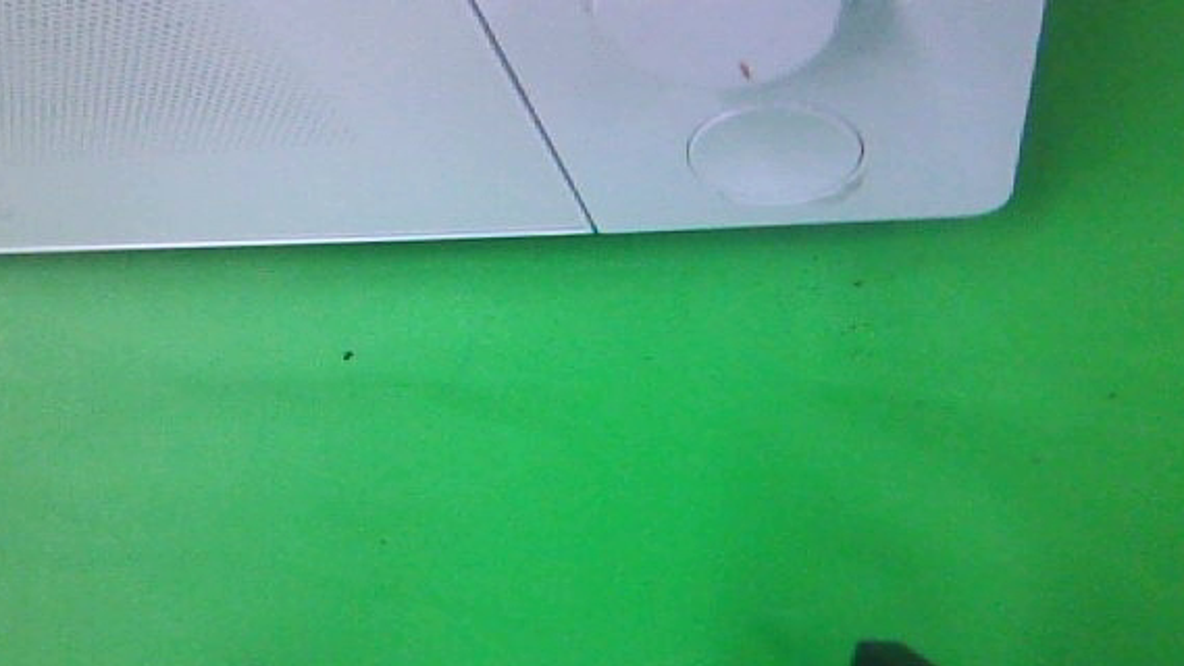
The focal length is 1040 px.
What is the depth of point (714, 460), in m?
0.23
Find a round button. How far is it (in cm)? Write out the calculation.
Position in the image: (775, 157)
Edge pixels: (687, 157), (864, 157)
Size in pixels = 864 - 687 = 177 px
Physical size ~ 3.1 cm
Distance = focal length * physical size / size in pixels = 1040 * 3.1 / 177 = 18.2 cm
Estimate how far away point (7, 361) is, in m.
0.30
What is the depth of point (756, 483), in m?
0.23
